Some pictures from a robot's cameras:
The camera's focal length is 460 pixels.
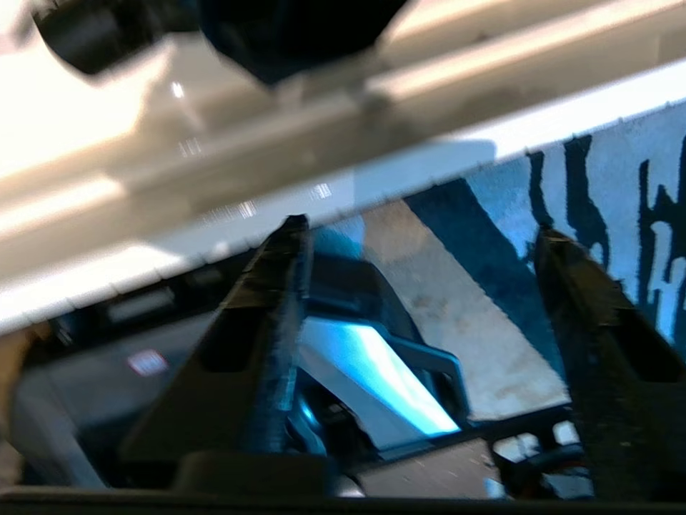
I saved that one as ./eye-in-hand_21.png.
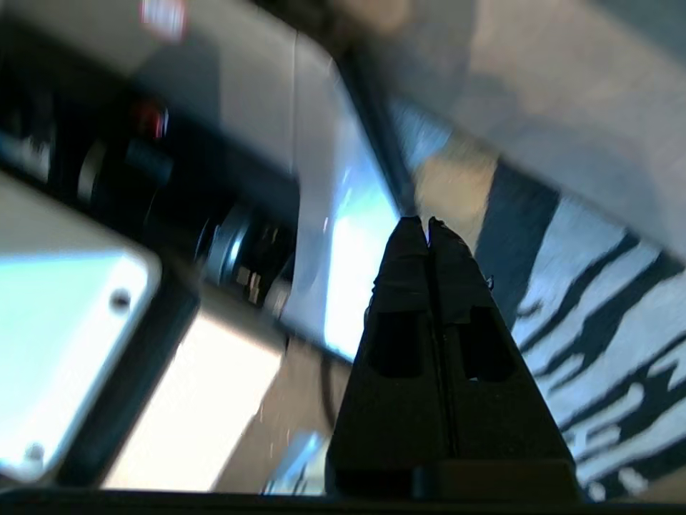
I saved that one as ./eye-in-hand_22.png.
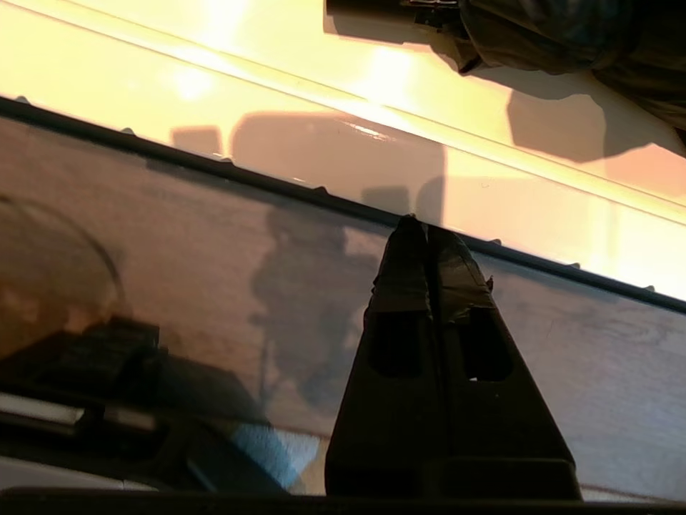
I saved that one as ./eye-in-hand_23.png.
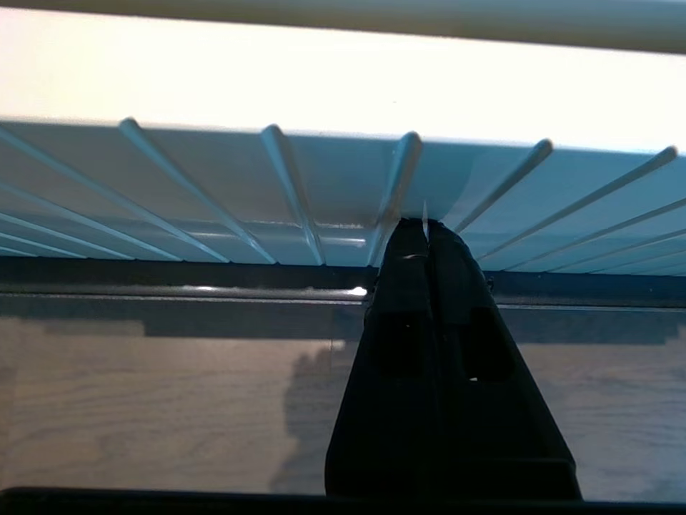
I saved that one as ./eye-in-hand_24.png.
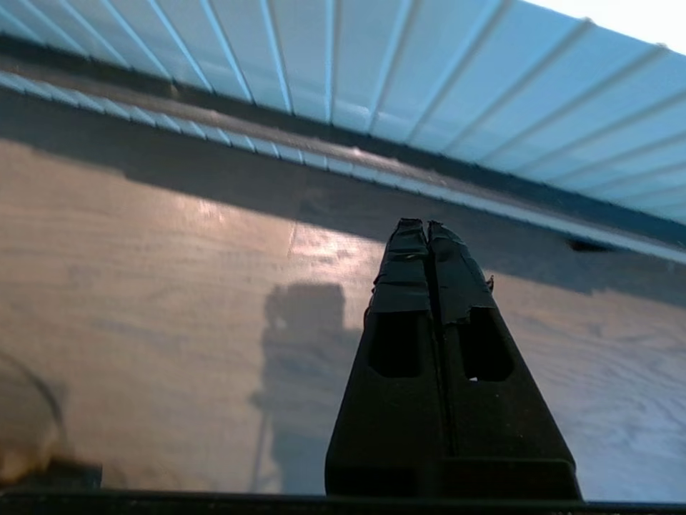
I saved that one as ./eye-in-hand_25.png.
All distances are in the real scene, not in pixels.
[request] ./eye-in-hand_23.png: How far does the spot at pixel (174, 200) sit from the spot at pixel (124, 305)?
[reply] 13.3 cm
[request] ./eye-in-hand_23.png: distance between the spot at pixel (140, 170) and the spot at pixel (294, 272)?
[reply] 19.6 cm
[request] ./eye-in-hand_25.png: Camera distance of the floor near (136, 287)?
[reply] 51.6 cm
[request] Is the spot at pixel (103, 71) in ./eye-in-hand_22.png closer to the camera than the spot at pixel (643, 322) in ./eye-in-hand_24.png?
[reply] yes
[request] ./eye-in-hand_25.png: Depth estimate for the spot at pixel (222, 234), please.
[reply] 51.9 cm
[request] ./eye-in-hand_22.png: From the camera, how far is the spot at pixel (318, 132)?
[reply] 32.9 cm
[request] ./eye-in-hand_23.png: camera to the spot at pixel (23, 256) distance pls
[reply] 51.9 cm
